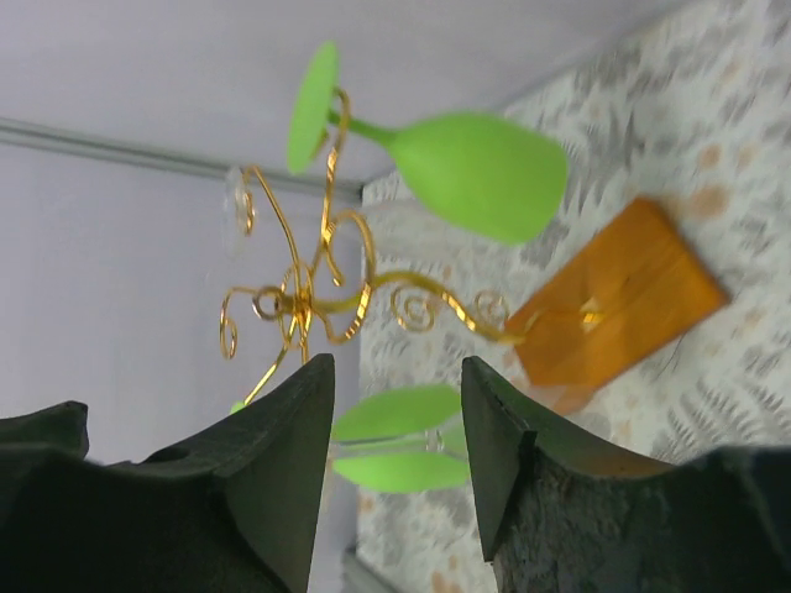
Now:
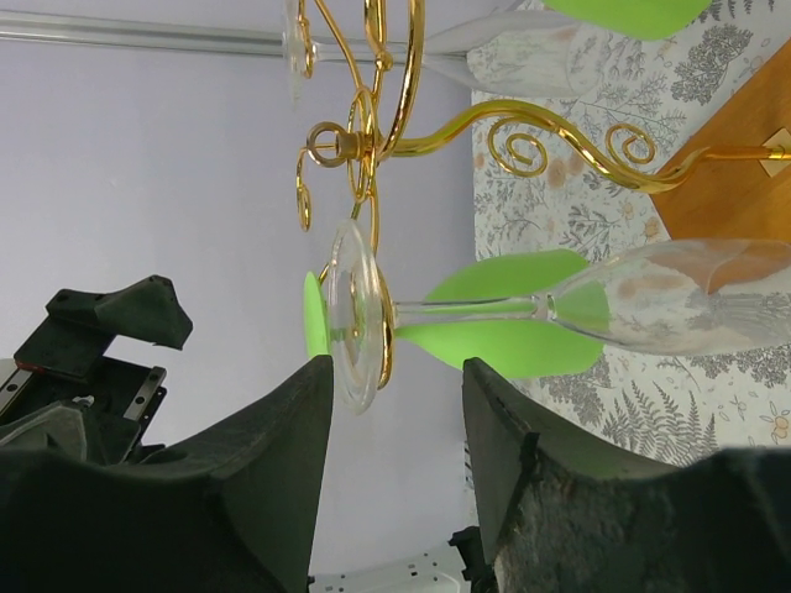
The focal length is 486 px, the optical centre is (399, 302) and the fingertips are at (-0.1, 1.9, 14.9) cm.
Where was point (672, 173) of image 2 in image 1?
[521, 329]
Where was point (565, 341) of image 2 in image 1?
[449, 463]
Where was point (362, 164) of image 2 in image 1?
[295, 319]
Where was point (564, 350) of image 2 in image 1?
[449, 470]
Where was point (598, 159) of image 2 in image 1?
[469, 317]
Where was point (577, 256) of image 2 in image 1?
[455, 393]
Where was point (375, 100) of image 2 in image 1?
[312, 274]
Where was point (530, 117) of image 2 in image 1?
[423, 284]
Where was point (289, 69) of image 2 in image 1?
[234, 228]
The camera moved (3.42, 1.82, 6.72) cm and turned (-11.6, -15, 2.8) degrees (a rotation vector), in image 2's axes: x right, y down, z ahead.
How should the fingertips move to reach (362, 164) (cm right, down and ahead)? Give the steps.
Same point in image 1: (295, 319)
Lens distortion: small
With the camera's turn undone = (295, 319) rotated by (11.6, 15, -2.8) degrees = (422, 222)
Shift in x = 422 - 362 = 60 px
Pixels from centre = 422 - 399 = 23 px
Depth = (focal length · move right - pixels from centre · move ahead) / shift = (486 · 3.42 - 23 · 6.72) / 60 = (1662.12 - 154.56) / 60 = 1507.56 / 60 = 25.1 cm
Right of the camera = (x - centre x) · depth / focal length = (362 - 399) · 25.1 / 486 = -1.9 cm
Down from the camera = (y - centre y) · depth / focal length = (164 - 302) · 25.1 / 486 = -7.1 cm
Offset = (right, down, depth) - fingertips = (-1.9, -7.1, 25.1) - (-0.1, 1.9, 14.9) = (-1.8, -9.0, 10.2) cm
Between the fingers? no
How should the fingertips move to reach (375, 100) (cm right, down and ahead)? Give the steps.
Same point in image 1: (312, 274)
Lens distortion: small
With the camera's turn undone = (312, 274) rotated by (11.6, 15, -2.8) degrees = (436, 174)
Shift in y = 174 - 100 = 74 px
Pixels from centre = 174 - 302 = -128 px
Depth = (focal length · move down - pixels from centre · move ahead) / shift = (486 · 1.82 - (-128) · 6.72) / 74 = (884.52 - (-860.16)) / 74 = 1744.68 / 74 = 23.6 cm
Right of the camera = (x - centre x) · depth / focal length = (375 - 399) · 23.6 / 486 = -1.2 cm
Down from the camera = (y - centre y) · depth / focal length = (100 - 302) · 23.6 / 486 = -9.8 cm
Offset = (right, down, depth) - fingertips = (-1.2, -9.8, 23.6) - (-0.1, 1.9, 14.9) = (-1.1, -11.7, 8.7) cm
Between the fingers? no
